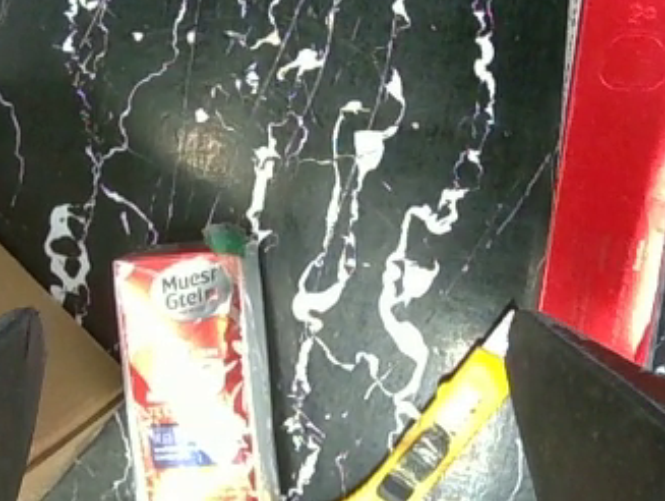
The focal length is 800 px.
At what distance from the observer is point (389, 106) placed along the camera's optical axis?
35.1 cm

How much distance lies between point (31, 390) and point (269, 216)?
0.237m

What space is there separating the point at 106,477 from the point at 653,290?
10.92 inches

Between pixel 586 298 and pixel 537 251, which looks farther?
pixel 537 251

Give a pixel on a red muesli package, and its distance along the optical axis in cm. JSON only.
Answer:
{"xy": [202, 467], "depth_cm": 35.1}

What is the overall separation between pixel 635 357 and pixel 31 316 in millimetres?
229

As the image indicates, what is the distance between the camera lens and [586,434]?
0.370 ft

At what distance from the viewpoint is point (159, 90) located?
37.0cm

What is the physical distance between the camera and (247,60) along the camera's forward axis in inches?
14.17

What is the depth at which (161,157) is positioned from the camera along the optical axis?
0.375 metres

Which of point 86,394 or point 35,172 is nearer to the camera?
point 86,394

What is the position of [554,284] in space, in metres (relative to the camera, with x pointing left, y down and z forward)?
(-0.082, 0.012, 0.303)

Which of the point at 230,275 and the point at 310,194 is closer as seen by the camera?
the point at 230,275

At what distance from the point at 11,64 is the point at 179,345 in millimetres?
168

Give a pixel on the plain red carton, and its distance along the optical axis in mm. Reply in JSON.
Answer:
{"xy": [631, 121], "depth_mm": 287}

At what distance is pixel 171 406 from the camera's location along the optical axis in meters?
0.348

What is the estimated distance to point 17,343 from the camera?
13.0cm

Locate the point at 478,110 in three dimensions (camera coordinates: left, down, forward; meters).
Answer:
(-0.062, -0.060, 0.344)

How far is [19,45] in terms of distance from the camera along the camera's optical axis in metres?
0.381
